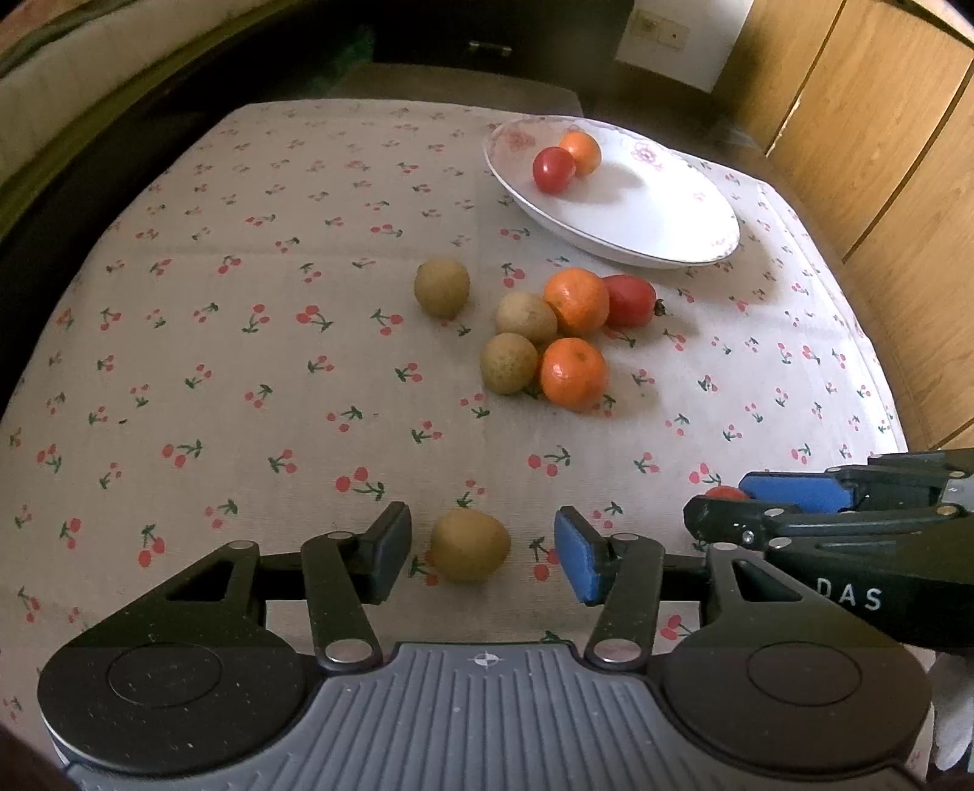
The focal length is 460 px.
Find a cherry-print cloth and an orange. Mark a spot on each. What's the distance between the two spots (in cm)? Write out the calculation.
Cherry-print cloth: pixel (238, 369), depth ≈ 19.1 cm
Orange: pixel (573, 375), depth ≈ 19.4 cm
Offset in the image plane ≈ 15.4 cm
Depth offset = 19.4 - 19.1 = 0.3 cm
Distance = √(offset in the image plane² + depth offset²) = √(15.4² + 0.3²) = 15.4 cm
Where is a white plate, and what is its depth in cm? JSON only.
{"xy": [644, 210], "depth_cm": 30.5}
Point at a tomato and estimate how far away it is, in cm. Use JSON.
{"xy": [553, 163], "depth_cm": 27.4}
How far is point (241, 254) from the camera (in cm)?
22.5
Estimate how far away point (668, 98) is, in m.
1.12
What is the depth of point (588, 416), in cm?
21.2
